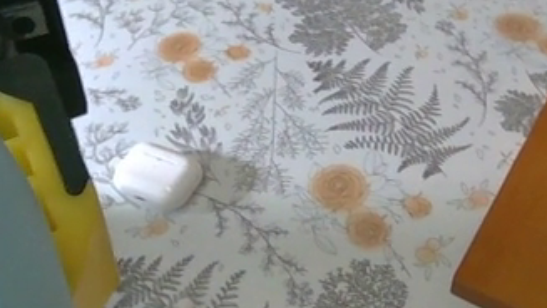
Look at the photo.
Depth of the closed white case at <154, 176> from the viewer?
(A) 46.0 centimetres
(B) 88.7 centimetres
A
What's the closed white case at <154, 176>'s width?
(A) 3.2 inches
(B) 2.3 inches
B
